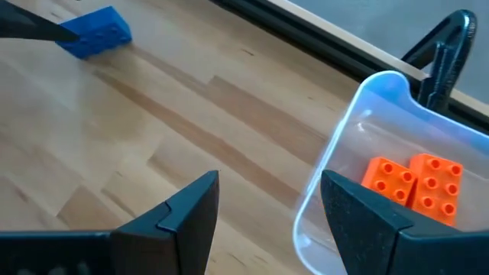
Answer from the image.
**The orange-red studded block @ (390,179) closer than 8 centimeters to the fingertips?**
No.

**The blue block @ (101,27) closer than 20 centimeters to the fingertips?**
No.

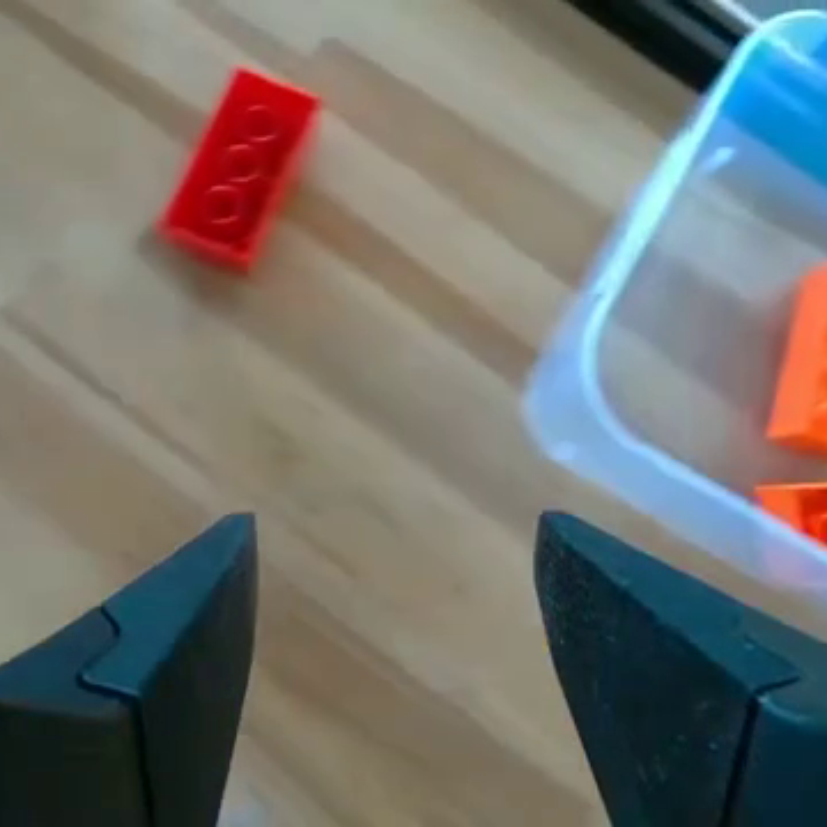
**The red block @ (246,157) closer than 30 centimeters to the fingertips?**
Yes.

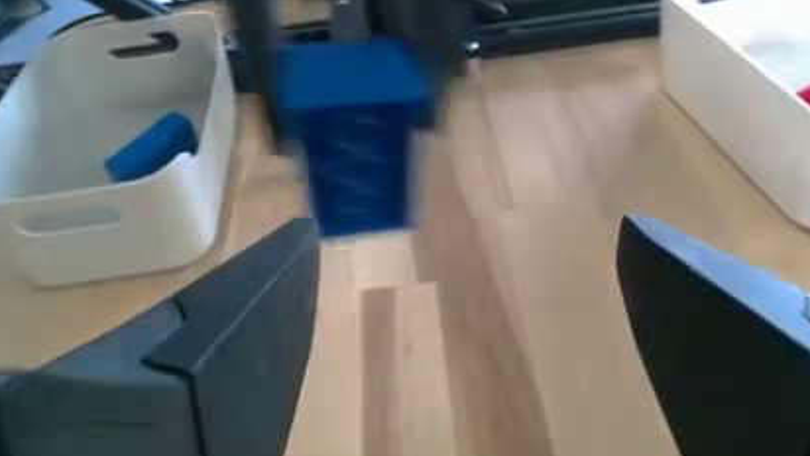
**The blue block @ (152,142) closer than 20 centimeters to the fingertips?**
No.

